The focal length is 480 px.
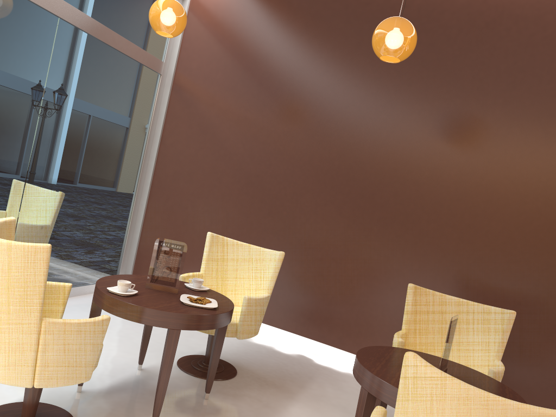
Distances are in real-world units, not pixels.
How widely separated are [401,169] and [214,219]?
2.07 m

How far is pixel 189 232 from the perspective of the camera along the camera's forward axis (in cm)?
540

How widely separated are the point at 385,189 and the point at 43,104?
314 centimetres

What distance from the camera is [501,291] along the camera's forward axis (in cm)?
407

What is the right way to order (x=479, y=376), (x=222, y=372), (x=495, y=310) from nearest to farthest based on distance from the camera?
(x=479, y=376), (x=495, y=310), (x=222, y=372)

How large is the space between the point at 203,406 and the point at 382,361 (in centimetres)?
125

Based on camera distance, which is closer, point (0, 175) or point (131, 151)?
point (0, 175)

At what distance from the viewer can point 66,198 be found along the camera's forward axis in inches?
178

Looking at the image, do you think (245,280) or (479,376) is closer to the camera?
(479,376)

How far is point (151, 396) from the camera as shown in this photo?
3.11 m

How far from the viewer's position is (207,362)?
12.3ft

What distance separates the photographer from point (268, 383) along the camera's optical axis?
373 centimetres

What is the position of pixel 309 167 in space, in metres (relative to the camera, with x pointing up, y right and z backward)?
(0.42, 0.33, -4.96)

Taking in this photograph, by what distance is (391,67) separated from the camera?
185 inches

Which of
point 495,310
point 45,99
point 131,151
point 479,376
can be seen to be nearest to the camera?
point 479,376

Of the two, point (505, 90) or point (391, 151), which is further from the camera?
point (391, 151)

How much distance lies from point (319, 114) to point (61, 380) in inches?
139

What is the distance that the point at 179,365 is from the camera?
12.1ft

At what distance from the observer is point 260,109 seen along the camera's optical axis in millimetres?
5189

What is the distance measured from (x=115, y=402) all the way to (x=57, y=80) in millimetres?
2727

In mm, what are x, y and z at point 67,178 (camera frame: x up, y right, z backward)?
(279, -1955, -4462)

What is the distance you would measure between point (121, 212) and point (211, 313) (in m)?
2.89

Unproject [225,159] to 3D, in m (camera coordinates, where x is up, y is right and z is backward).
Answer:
(0.54, -0.58, -5.30)
